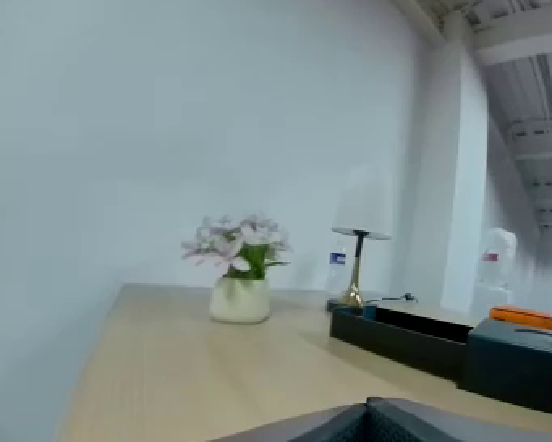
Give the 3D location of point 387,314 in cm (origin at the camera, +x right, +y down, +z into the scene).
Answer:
(21.0, 17.9, 41.2)

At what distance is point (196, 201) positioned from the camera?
79.0 centimetres

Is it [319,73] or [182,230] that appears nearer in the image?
[182,230]

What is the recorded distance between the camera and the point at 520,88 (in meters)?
1.618

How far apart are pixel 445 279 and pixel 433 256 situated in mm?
145

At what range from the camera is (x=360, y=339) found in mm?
319

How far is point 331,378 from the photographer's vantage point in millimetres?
225

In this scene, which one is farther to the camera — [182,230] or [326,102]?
[326,102]

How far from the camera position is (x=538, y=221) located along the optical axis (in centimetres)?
271.7

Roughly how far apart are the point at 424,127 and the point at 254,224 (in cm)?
139.3

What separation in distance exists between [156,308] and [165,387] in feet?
1.002

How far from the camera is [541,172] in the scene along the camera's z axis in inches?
93.63

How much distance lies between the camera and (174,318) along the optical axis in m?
0.422

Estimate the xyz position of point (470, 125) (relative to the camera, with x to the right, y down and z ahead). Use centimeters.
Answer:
(110.5, -66.5, 118.4)

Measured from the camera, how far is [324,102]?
101.1 cm

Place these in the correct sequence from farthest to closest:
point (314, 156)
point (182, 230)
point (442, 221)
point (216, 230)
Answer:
point (442, 221) → point (314, 156) → point (182, 230) → point (216, 230)

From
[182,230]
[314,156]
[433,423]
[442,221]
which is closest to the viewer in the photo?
[433,423]

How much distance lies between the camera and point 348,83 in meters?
1.069

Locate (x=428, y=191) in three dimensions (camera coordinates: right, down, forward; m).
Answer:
(0.831, -0.203, 1.217)

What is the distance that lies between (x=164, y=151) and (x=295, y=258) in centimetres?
55.2

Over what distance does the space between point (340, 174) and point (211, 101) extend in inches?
22.00

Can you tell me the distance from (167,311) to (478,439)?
1.673 feet

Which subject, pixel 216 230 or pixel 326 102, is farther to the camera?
pixel 326 102
